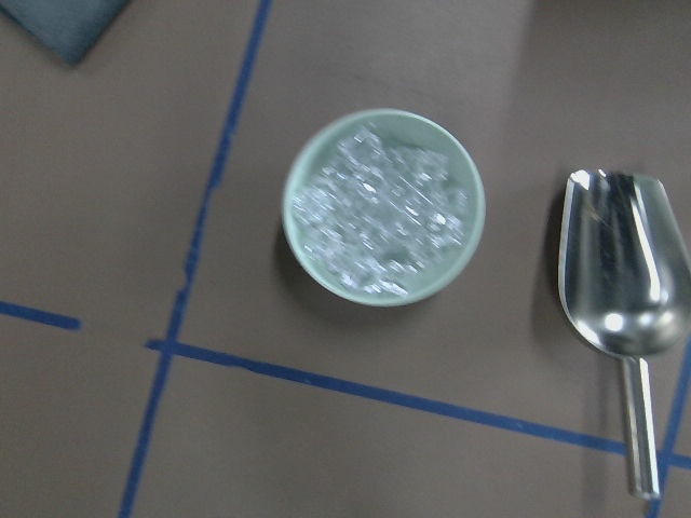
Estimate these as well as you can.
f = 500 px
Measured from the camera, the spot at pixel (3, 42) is 39.5 cm away.
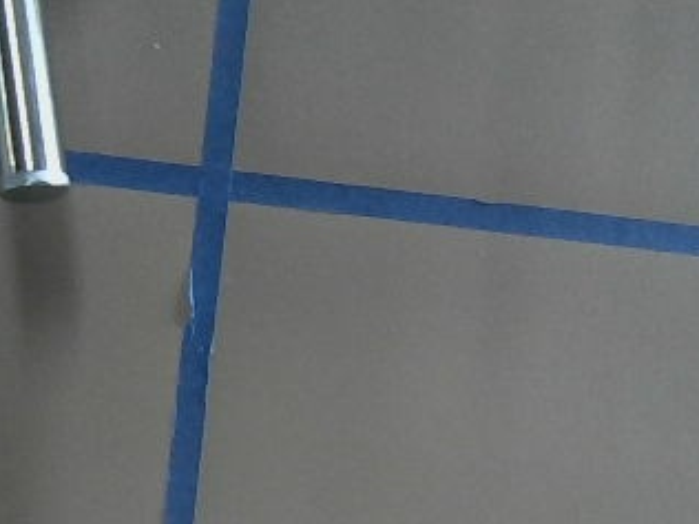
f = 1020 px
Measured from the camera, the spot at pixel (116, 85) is 32.7 cm away.
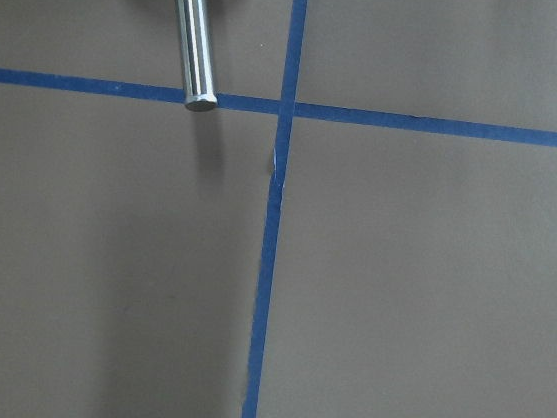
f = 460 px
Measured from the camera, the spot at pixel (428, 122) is 31.0 cm away.
